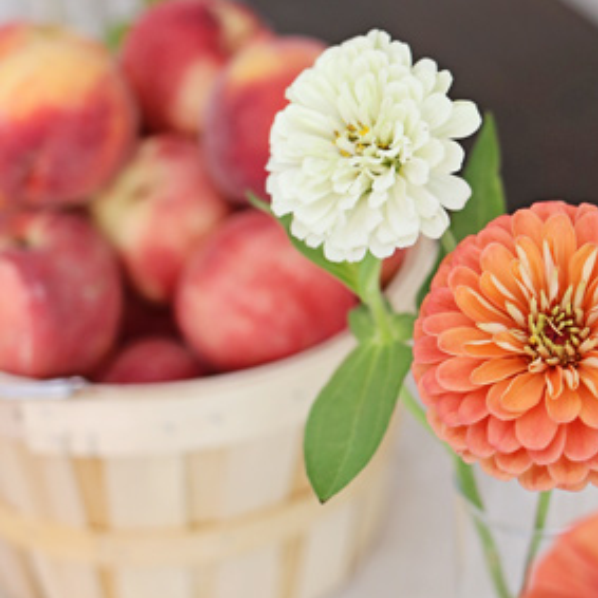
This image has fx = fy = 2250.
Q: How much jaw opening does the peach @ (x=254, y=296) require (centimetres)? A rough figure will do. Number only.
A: 7
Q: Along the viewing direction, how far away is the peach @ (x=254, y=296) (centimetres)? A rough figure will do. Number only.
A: 90
